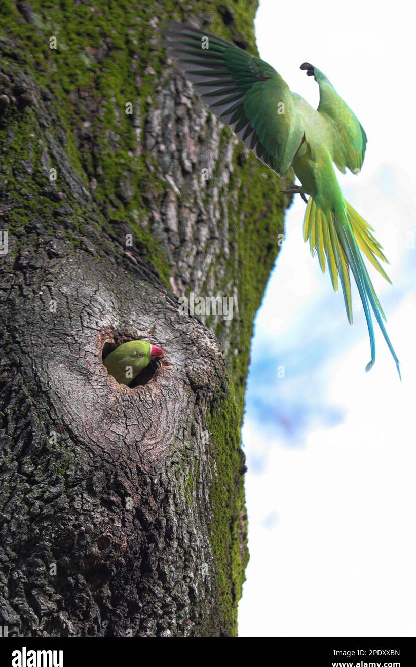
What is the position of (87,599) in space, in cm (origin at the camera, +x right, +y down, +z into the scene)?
(-42, 94, 211)

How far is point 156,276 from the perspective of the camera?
306 cm

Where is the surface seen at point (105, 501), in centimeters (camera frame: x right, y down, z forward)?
(-37, 61, 217)

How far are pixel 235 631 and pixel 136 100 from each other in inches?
122

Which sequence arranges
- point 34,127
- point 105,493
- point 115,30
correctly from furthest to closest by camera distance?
point 115,30
point 34,127
point 105,493

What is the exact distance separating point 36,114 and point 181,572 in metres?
2.42

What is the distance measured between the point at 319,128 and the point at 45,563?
8.17ft

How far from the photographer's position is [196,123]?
391cm

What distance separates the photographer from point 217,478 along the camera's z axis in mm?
2650

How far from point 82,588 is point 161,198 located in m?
2.27

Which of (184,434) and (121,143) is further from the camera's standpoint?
(121,143)

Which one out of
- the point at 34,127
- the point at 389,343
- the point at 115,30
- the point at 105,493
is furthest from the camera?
the point at 115,30

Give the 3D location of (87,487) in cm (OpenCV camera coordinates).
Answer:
(-44, 56, 217)

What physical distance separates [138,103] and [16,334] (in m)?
2.01

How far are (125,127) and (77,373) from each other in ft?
6.32

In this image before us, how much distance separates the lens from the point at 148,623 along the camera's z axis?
2.19 metres

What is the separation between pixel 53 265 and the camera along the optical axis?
8.91ft

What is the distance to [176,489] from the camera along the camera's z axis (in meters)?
2.34

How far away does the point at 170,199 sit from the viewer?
361 cm

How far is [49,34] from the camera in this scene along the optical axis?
369 centimetres

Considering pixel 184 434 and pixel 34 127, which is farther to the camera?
pixel 34 127

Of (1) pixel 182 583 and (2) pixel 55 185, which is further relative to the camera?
(2) pixel 55 185

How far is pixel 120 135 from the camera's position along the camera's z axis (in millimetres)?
3650
